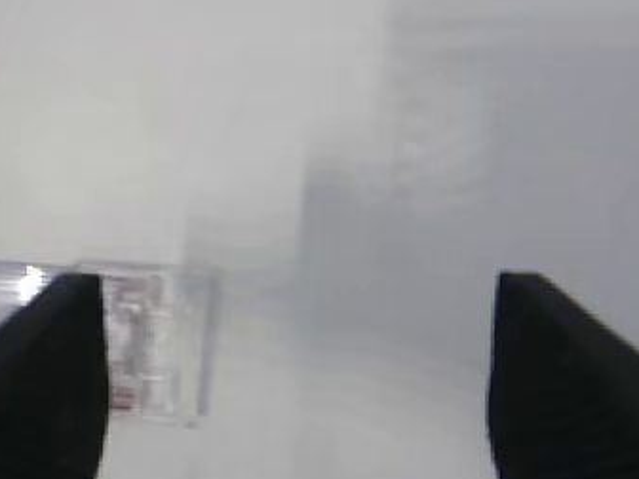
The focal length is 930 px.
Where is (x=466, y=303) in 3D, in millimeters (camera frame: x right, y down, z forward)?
(38, 16, 242)

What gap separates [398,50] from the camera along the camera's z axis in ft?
0.764

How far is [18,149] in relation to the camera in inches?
9.19

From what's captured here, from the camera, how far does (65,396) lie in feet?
0.345

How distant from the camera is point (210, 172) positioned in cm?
23.6

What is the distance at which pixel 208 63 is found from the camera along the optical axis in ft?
0.761

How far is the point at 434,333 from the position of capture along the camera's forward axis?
24.3 cm

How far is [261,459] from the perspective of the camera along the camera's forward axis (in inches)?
9.68

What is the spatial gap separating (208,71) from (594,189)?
0.338ft

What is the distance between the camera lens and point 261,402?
244 millimetres

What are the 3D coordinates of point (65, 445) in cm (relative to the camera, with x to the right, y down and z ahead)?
(-2.8, 2.3, 10.6)

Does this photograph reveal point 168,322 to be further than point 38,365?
Yes

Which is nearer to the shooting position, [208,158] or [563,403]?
[563,403]

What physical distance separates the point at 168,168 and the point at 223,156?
1.4 cm

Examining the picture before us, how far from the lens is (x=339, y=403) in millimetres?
245

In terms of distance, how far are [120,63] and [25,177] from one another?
1.49 inches

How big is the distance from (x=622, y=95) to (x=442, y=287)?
0.067 metres

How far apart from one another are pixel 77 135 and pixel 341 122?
0.221 feet

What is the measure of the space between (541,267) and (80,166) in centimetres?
12.0

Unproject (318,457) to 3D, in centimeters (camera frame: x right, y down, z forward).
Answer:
(0.0, 5.6, 24.6)

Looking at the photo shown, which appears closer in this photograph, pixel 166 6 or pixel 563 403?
pixel 563 403
